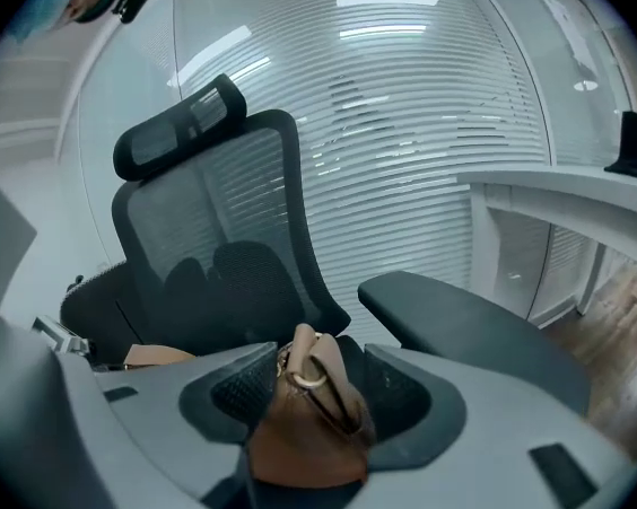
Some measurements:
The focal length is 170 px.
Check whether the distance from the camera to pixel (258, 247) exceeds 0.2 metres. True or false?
true

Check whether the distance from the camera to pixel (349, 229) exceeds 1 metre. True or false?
false

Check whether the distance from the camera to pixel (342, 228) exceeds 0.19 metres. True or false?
true

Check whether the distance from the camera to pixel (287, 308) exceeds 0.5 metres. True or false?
false

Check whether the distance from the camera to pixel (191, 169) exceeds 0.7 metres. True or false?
false

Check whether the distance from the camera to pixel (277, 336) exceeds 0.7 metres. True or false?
false

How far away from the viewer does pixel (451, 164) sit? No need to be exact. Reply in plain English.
The depth of pixel (451, 164) is 0.32 metres.

